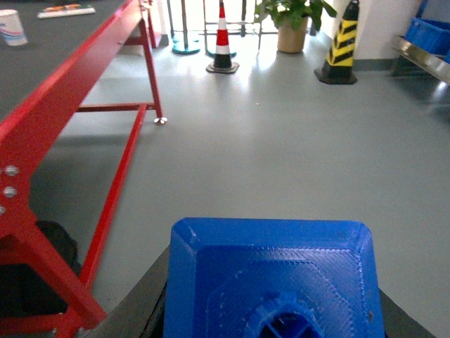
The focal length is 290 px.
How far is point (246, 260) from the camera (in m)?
0.060
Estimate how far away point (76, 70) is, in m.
0.802
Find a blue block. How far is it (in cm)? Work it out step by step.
Location: (249, 278)
Opposite edges: (169, 278), (376, 278)
Size in pixels = 376 − 169 = 207 px
Physical size ≈ 4.6 cm
Distance from the camera = focal length × physical size / size in pixels = 290 × 4.6 / 207 = 6.4 cm
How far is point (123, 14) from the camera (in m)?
1.229
